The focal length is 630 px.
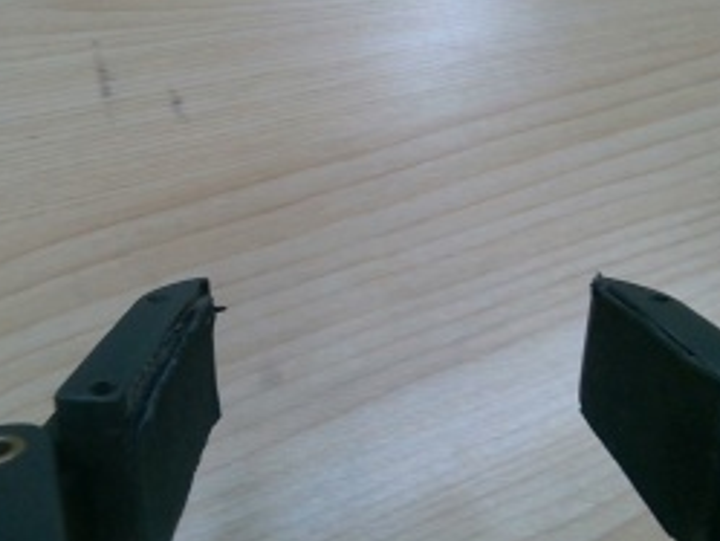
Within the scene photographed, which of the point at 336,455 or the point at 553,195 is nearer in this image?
the point at 336,455

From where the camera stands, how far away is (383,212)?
18.6 centimetres

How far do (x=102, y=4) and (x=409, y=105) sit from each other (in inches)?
4.70

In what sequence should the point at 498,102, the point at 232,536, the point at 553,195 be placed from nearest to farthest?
1. the point at 232,536
2. the point at 553,195
3. the point at 498,102

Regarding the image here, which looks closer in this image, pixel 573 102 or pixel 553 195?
pixel 553 195

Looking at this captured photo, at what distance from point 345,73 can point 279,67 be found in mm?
23

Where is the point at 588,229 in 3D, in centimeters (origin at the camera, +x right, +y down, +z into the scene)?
(6.7, -1.2, 18.9)

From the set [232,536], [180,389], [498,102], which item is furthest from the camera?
[498,102]

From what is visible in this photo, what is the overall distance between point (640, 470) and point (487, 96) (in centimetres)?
15.5

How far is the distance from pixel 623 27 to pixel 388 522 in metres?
0.206

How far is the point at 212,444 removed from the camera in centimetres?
14.4

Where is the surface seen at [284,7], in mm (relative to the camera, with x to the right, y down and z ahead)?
(-28, -98, 235)

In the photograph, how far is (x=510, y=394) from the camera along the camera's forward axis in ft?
0.518

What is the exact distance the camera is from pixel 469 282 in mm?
175

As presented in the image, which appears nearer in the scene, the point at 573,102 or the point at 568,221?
the point at 568,221

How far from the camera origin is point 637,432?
0.089m

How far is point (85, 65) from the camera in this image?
8.25 inches

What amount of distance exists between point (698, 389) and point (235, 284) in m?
0.119

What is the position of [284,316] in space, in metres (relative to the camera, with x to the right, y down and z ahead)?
(-0.020, 0.012, 0.164)

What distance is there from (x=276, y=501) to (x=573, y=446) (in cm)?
7.2

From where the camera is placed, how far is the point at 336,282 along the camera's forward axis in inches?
6.75

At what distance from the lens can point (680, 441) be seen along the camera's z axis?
0.079 m

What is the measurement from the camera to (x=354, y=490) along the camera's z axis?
14.2 cm
